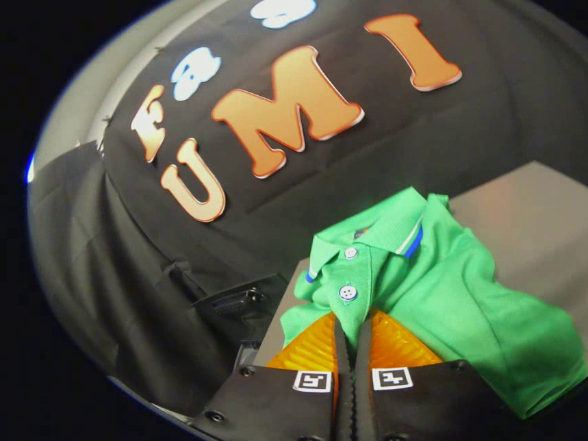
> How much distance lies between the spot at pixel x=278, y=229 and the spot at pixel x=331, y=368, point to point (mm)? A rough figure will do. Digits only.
681
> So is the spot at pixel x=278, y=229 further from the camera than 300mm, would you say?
Yes.
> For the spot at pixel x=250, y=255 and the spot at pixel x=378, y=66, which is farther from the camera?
spot at pixel x=250, y=255
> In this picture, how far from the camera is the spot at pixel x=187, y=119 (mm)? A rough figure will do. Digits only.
635
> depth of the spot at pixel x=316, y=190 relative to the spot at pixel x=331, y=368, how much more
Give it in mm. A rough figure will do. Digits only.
553
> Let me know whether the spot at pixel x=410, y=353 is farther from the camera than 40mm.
Yes.
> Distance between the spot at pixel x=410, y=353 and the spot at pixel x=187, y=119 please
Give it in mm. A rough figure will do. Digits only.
842
